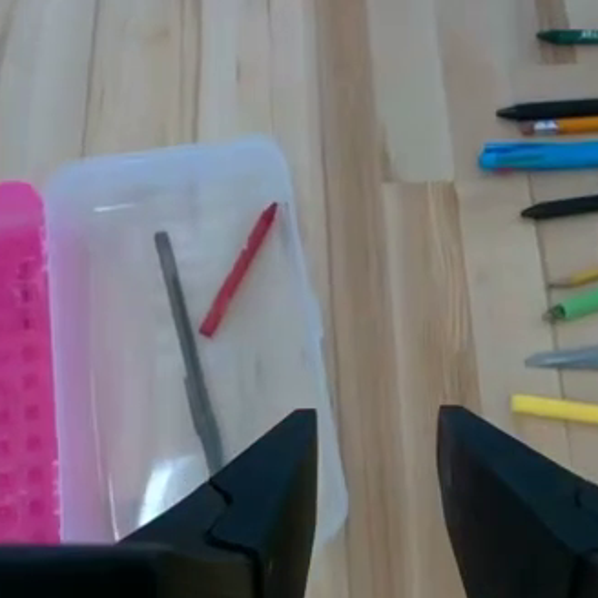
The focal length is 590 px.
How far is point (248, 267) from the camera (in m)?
0.34
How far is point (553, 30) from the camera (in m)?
0.38
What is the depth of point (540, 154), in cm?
35.0
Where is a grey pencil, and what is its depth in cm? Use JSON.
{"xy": [186, 347], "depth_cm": 32.8}
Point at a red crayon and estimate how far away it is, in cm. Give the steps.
Location: (239, 270)
Opposite edges: (204, 335), (276, 202)
Size in pixels = √((276 − 204)² + (335 − 202)²) = 151 px
True size ≈ 8.9 cm
Depth = focal length × true size / size in pixels = 590 × 8.9 / 151 = 34.8 cm
